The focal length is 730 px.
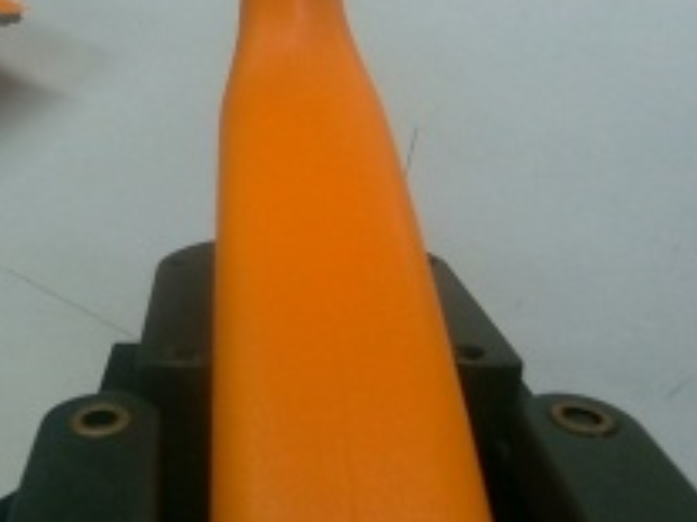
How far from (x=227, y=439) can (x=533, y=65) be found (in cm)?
25.1

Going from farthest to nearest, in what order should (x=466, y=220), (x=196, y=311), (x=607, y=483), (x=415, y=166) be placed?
(x=415, y=166) > (x=466, y=220) > (x=196, y=311) > (x=607, y=483)

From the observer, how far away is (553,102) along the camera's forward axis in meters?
0.274

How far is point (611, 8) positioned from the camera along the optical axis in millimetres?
308

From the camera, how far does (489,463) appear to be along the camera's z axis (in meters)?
0.083

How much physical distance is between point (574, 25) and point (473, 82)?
49 millimetres

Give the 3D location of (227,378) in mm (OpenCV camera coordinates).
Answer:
(-13, 12, 75)

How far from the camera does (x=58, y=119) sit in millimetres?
326

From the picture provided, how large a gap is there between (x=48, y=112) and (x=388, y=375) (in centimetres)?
30.7

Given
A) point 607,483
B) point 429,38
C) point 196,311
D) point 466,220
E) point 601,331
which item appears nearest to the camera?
point 607,483

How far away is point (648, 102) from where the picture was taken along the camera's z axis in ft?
0.871

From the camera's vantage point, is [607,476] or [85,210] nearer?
[607,476]

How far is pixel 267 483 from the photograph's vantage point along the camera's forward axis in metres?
0.067

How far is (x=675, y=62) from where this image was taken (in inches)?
10.94

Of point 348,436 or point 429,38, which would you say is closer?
point 348,436

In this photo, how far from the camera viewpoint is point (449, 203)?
0.810 feet

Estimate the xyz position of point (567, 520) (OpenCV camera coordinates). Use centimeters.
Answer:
(1.8, 2.2, 6.5)

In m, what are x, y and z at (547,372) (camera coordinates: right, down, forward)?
(0.050, 0.029, 0.199)

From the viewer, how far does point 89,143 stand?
12.14 inches

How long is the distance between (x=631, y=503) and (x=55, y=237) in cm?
24.6

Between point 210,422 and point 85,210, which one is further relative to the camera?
point 85,210

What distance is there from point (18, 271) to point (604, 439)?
236 mm

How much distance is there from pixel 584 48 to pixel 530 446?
9.83 inches
